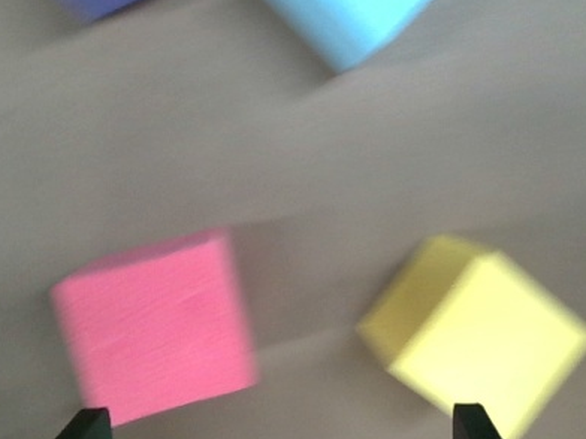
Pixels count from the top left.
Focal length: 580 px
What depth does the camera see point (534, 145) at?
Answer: About 29.4 cm
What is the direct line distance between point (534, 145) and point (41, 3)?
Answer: About 24.7 cm
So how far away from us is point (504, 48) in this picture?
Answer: About 28.7 cm
